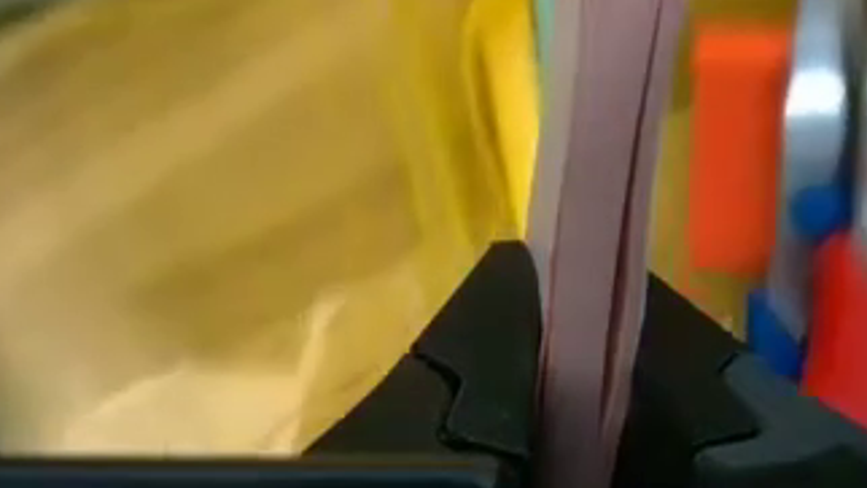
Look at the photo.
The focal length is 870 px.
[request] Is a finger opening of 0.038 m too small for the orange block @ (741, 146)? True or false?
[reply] False.
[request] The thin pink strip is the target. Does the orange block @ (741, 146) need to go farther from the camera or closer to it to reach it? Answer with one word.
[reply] Closer.
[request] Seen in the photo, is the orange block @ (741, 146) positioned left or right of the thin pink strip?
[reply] Right.
